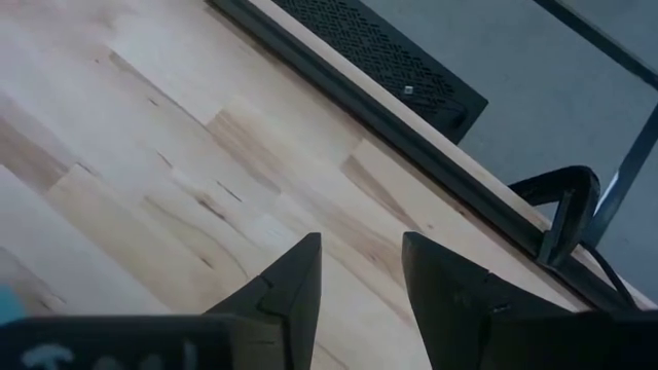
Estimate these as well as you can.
Please tell me the depth of the dark perforated box seen at (380, 51) as seen from the camera.
Answer:
644 millimetres.
Looking at this photo, what's the depth of pixel (465, 65)?
Answer:
1296 millimetres.
How far off is the dark perforated box seen at (380, 51) from the black frame rail seen at (400, 135)?
Answer:
400 millimetres.
